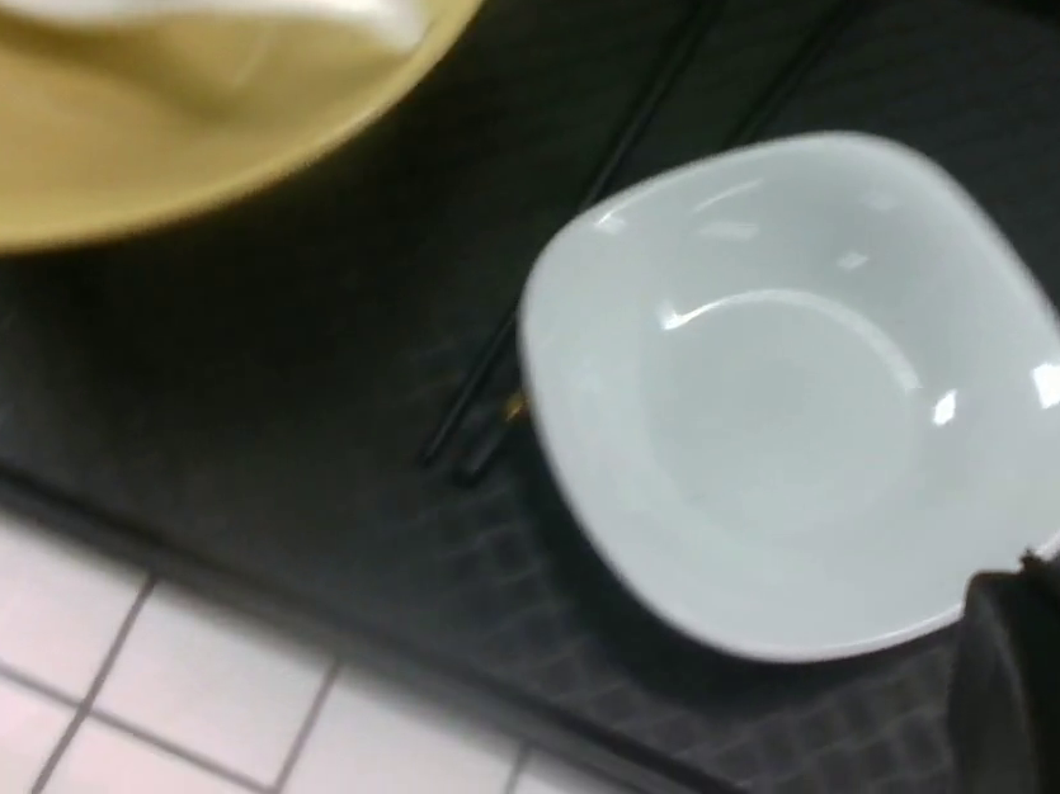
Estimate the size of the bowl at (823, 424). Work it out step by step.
Physical span ~ 13.2 cm
Edge pixels: (691, 165), (925, 632)
Apparent span = sqrt((925 - 691)**2 + (632 - 165)**2) = 522 px
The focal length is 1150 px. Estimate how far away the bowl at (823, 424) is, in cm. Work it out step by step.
Depth = focal length * physical span / apparent span = 1150 * 13.2 / 522 = 29.1 cm
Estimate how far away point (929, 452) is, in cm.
30.2
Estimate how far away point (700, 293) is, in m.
0.314
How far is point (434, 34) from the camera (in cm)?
25.3
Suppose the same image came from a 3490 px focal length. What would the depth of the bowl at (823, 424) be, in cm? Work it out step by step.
Depth = focal length * physical span / apparent span = 3490 * 13.2 / 522 = 88.3 cm
